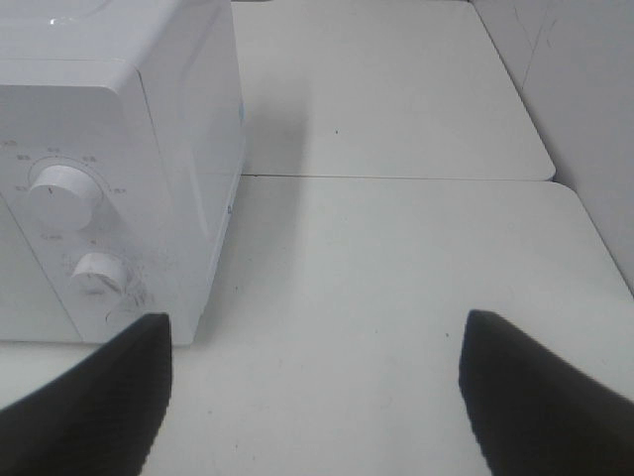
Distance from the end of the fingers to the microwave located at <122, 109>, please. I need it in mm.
202

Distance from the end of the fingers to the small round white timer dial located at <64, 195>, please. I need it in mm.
223

